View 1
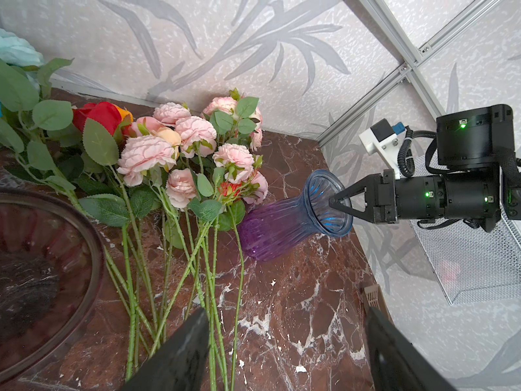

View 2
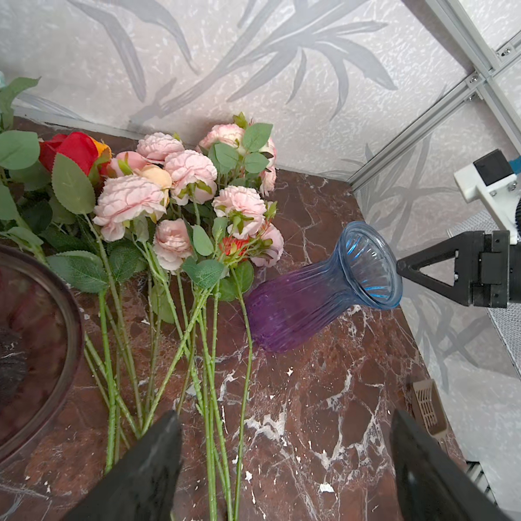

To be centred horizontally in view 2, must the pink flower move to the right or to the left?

right

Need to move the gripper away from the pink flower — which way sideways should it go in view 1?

right

